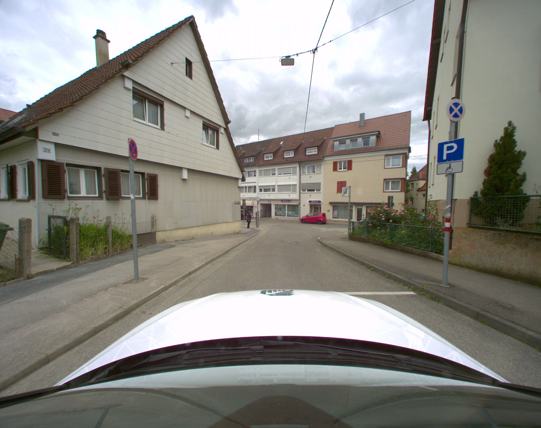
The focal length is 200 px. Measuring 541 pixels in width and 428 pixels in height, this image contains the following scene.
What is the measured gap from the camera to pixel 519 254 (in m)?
4.09

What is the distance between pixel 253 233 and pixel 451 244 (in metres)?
12.0

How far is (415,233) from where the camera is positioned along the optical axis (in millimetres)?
7734

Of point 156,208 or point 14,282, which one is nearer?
point 14,282

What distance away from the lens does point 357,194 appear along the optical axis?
27.1m

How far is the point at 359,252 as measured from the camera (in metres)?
7.93

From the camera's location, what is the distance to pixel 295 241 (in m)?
12.4

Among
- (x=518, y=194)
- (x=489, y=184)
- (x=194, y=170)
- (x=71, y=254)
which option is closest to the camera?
(x=518, y=194)

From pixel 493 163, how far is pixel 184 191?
1082 cm

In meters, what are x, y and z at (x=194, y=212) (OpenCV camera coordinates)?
(-4.11, 0.00, 10.37)

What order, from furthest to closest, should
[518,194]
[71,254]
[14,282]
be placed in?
[71,254]
[518,194]
[14,282]

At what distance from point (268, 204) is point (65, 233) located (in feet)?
111

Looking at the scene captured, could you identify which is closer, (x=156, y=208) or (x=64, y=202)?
(x=64, y=202)

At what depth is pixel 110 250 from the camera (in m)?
6.27

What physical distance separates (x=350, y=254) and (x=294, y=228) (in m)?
14.1

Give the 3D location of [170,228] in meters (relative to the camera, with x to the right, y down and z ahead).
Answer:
(-4.65, 0.69, 9.07)

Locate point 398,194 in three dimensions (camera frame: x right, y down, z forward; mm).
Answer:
(15048, -2155, 24484)

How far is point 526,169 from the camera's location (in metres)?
4.73

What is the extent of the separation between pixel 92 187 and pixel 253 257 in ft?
20.1

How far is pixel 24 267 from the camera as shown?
13.4 ft

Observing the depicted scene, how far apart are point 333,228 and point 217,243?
15414 mm

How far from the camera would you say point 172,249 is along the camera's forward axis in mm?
7703

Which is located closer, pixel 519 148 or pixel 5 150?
pixel 519 148
